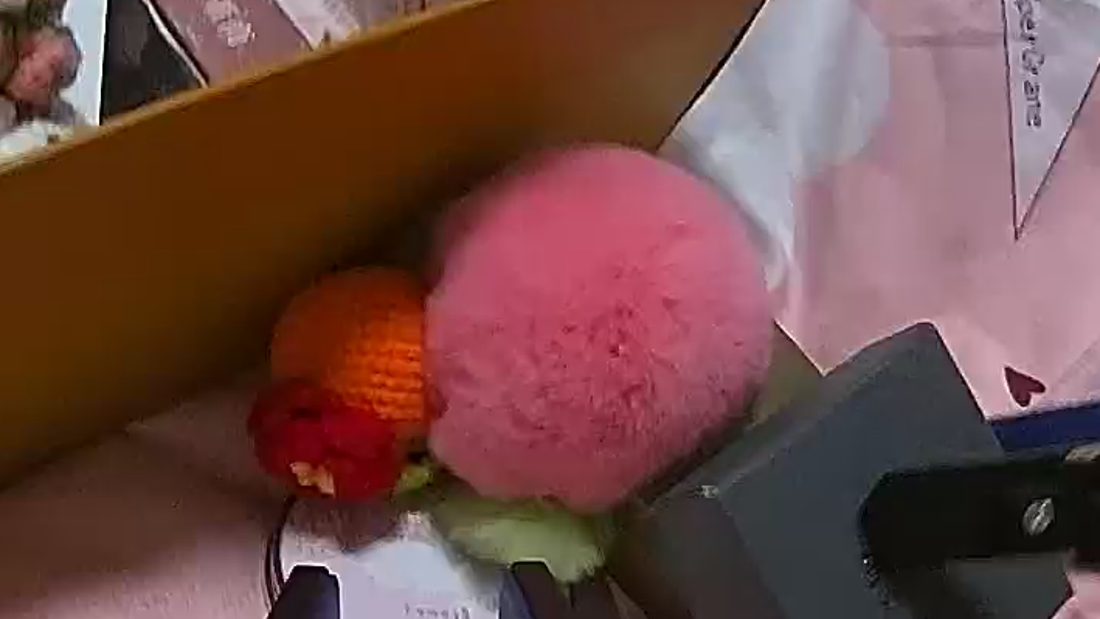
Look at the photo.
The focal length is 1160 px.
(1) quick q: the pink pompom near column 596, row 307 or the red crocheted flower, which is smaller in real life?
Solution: red crocheted flower
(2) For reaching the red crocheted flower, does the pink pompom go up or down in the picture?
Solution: down
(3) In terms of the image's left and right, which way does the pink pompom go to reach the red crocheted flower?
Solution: left
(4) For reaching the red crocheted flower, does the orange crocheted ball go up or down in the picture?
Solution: down
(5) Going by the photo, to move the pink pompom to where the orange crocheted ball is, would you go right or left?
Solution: left
